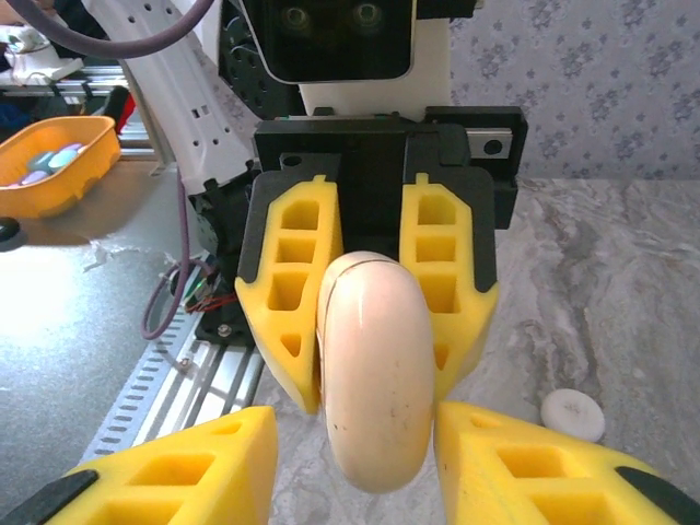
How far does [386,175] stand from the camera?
0.490ft

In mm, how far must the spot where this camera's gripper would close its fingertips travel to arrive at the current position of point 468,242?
56

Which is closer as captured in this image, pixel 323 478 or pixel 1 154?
pixel 323 478

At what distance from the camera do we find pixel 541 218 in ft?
1.947

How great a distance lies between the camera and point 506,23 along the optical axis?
58.4 centimetres

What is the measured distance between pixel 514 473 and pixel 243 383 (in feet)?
1.261

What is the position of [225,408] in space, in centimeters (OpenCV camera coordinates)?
(-11.9, 13.8, 40.2)

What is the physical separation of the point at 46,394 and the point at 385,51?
482 mm

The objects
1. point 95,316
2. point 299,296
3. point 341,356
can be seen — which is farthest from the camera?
point 95,316

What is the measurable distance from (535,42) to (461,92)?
11.8 cm

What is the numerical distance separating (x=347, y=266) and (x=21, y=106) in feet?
4.685

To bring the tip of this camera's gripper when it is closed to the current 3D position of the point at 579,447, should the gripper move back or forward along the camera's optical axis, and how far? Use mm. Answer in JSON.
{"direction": "back", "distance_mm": 25}

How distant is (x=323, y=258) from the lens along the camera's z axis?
0.385 feet

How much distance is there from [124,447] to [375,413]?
15.26 inches

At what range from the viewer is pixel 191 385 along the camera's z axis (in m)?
0.423

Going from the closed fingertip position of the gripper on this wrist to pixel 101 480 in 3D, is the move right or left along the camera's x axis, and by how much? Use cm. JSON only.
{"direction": "left", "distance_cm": 3.8}

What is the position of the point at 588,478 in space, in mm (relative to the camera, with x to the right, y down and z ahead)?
(34, 31, 60)

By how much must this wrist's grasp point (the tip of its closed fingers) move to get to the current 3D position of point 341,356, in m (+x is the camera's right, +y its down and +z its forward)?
(-0.003, -0.017, -0.011)

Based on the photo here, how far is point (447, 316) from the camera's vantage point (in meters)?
0.108

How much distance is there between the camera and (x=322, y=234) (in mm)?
121

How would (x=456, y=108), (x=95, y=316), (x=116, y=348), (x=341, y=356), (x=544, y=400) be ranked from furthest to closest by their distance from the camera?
1. (x=95, y=316)
2. (x=116, y=348)
3. (x=544, y=400)
4. (x=456, y=108)
5. (x=341, y=356)

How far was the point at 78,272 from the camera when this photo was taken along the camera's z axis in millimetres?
561

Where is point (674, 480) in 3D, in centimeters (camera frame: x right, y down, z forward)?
(25.3, 17.1, 33.2)

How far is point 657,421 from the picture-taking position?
1.207 feet

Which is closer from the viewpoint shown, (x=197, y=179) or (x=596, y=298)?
(x=197, y=179)

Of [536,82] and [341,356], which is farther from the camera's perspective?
[536,82]

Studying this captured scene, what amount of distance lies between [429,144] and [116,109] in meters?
0.866
